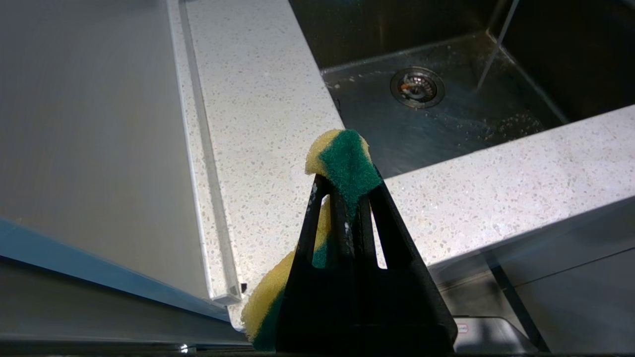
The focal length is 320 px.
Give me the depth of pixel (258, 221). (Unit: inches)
13.2 inches
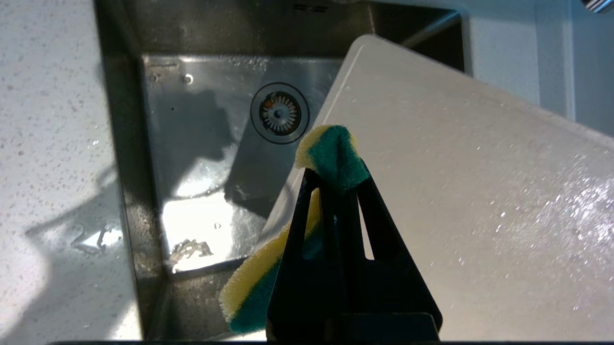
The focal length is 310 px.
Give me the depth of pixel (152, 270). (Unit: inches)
16.3 inches
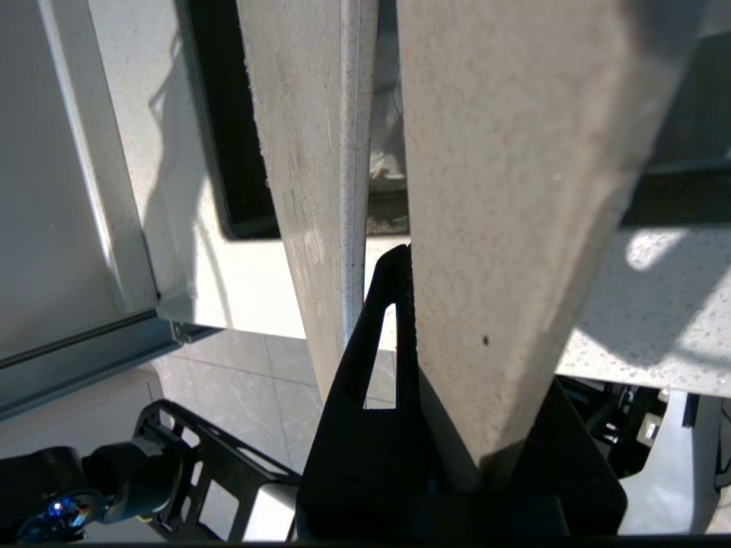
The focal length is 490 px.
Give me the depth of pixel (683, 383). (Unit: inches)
11.0 inches
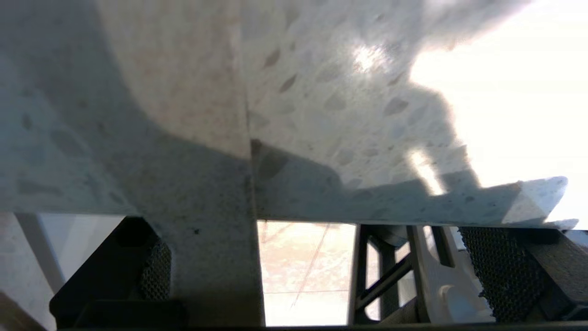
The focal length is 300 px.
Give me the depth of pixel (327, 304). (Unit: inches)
66.8 inches
